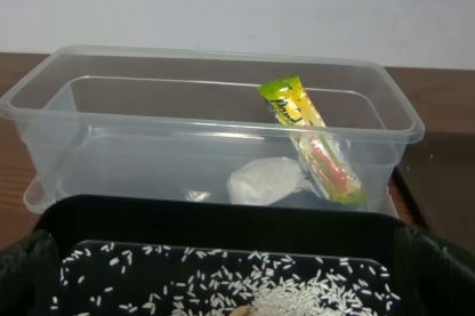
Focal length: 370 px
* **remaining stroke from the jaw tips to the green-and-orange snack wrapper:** 245 millimetres
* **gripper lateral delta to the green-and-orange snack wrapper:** right: 57 millimetres
